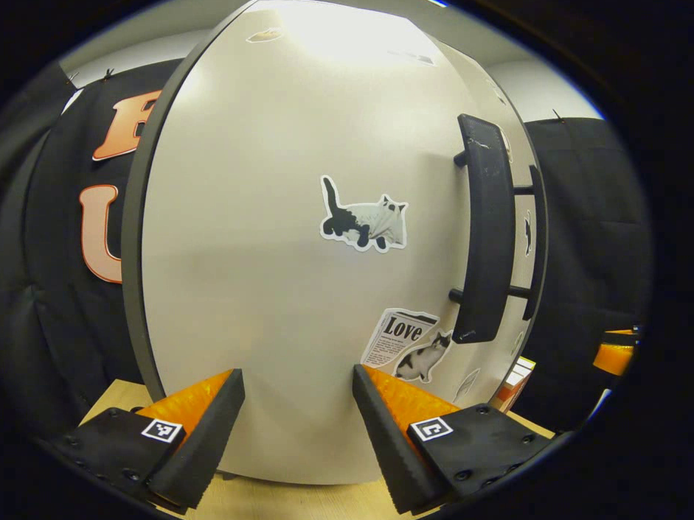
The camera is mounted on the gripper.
[request] what depth is the spot at pixel (343,295) at
Options: 15 centimeters | 8 centimeters | 27 centimeters
[reply] 15 centimeters
[request] Is the spot at pixel (138,165) more than 5 centimeters from where the picture was taken?
Options: Yes | No
[reply] Yes
[request] Of the spot at pixel (378,135) and the spot at pixel (203,195), which has the smaller depth?
Options: the spot at pixel (378,135) | the spot at pixel (203,195)
[reply] the spot at pixel (203,195)
[request] How far away does the spot at pixel (196,96) sit from the point where this was shot?
Options: 6 centimeters | 11 centimeters
[reply] 11 centimeters
[request] How much distance separates the camera from the spot at pixel (141,333)?
Options: 11 centimeters | 24 centimeters | 50 centimeters
[reply] 11 centimeters
[request] how far the spot at pixel (203,195) from the spot at pixel (141,333)
Options: 18 centimeters | 12 centimeters
[reply] 12 centimeters
[request] Compute the depth of the spot at pixel (291,344) in camera coordinates.
Options: 14 centimeters | 10 centimeters
[reply] 14 centimeters
